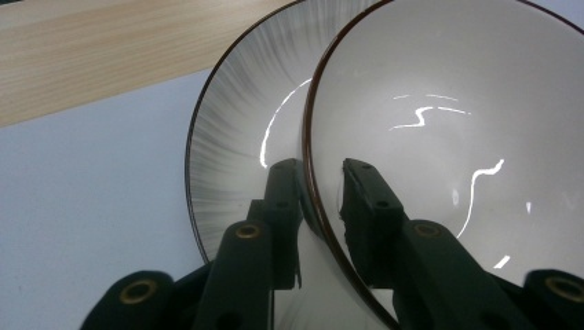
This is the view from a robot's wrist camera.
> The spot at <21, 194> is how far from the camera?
~0.130 m.
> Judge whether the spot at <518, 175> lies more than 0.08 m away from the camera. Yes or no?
Yes.
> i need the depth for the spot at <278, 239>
~0.073 m.
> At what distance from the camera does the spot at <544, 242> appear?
~0.109 m.
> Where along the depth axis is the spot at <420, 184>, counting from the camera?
~0.129 m.
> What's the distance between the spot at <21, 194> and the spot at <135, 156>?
~0.049 m.
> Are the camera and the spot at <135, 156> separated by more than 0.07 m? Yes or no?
Yes.
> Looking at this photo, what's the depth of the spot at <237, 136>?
~0.134 m.
